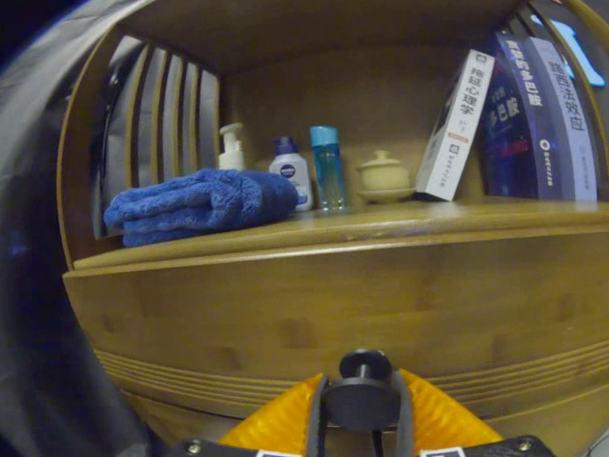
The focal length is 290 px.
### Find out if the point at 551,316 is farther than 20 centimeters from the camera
No

